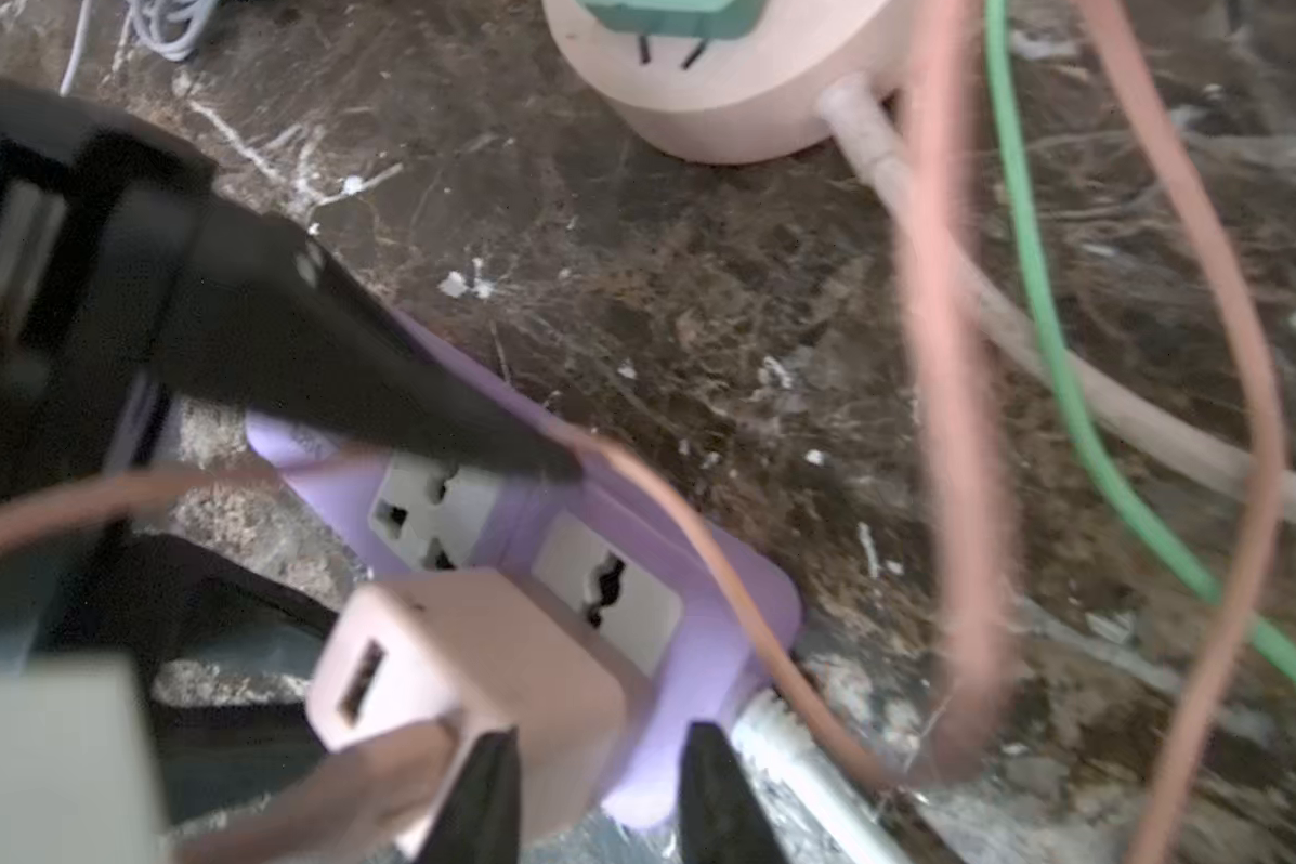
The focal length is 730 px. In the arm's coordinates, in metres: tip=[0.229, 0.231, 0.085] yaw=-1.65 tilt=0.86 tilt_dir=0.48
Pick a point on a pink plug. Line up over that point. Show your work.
Pink plug: at (461, 683)
Where the gripper would land: (720, 696)
Gap right in the image: about -0.023 m
Gap up in the image: about 0.007 m
Image right, in the arm's axes = (cos(yaw), sin(yaw)) = (cos(-1.65), sin(-1.65)) = (-0.079, -0.997)
Image up, in the arm's axes = (-sin(yaw), cos(yaw)) = (0.997, -0.079)
Move = gap right * image right + gap up * image up = -0.023 * (-0.079, -0.997) + 0.007 * (0.997, -0.079) = (0.009, 0.022) m
Goal = tip + move = (0.229, 0.231) + (0.009, 0.022) = (0.238, 0.253) m
Distance to move = sqrt(0.009^2 + 0.022^2) = 0.024 m
Lined up before the move (within 0.02 m)? 0.024 >= 0.02, so no
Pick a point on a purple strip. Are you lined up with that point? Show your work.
Purple strip: at (705, 656)
Where the gripper would land: (720, 696)
Gap right in the image: about -0.002 m
Gap up in the image: about 0.007 m
Image right, in the arm's axes = (cos(yaw), sin(yaw)) = (cos(-1.65), sin(-1.65)) = (-0.079, -0.997)
Image up, in the arm's axes = (-sin(yaw), cos(yaw)) = (0.997, -0.079)
Move = gap right * image right + gap up * image up = -0.002 * (-0.079, -0.997) + 0.007 * (0.997, -0.079) = (0.007, 0.001) m
Goal = tip + move = (0.229, 0.231) + (0.007, 0.001) = (0.236, 0.232) m
Distance to move = sqrt(0.007^2 + 0.001^2) = 0.007 m
Lined up (within 0.02 m)? 0.007 < 0.02, so yes
